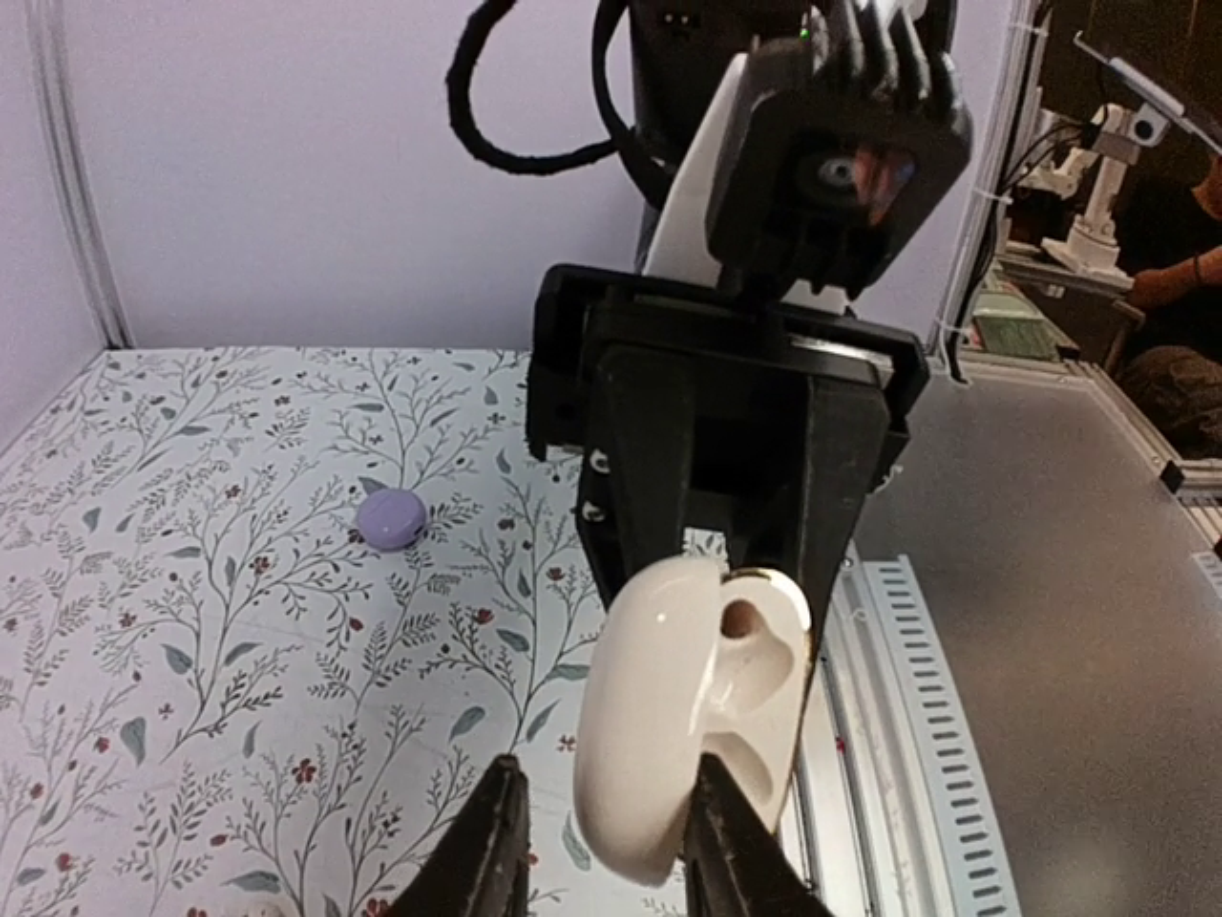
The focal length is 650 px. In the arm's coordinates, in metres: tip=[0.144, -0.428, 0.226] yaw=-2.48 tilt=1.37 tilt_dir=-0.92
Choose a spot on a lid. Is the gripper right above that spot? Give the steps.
Lid: at (659, 707)
Where the gripper would land: below the picture
Offset right in the picture: about 0.006 m
Offset up in the picture: about 0.003 m
Picture right, in the arm's axes = (cos(yaw), sin(yaw)) = (cos(-2.48), sin(-2.48)) = (-0.789, -0.614)
Picture up, in the arm's axes = (-sin(yaw), cos(yaw)) = (0.614, -0.789)
Move = offset right * picture right + offset up * picture up = 0.006 * (-0.789, -0.614) + 0.003 * (0.614, -0.789) = (-0.003, -0.006) m
New position = tip + move = (0.144, -0.428) + (-0.003, -0.006) = (0.141, -0.434) m
Distance to move = sqrt((-0.003)^2 + (-0.006)^2) = 0.007 m
Lined up (within 0.02 m)? 0.007 < 0.02, so yes
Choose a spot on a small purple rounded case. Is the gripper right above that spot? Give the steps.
Small purple rounded case: at (390, 516)
Where the gripper would land: below the picture
Offset right in the picture: about -0.136 m
Offset up in the picture: about 0.267 m
Picture right, in the arm's axes = (cos(yaw), sin(yaw)) = (cos(-2.48), sin(-2.48)) = (-0.789, -0.614)
Picture up, in the arm's axes = (-sin(yaw), cos(yaw)) = (0.614, -0.789)
Move = offset right * picture right + offset up * picture up = -0.136 * (-0.789, -0.614) + 0.267 * (0.614, -0.789) = (0.271, -0.127) m
New position = tip + move = (0.144, -0.428) + (0.271, -0.127) = (0.415, -0.555) m
Distance to move = sqrt(0.271^2 + (-0.127)^2) = 0.299 m
Lined up (within 0.02 m)? 0.299 >= 0.02, so no
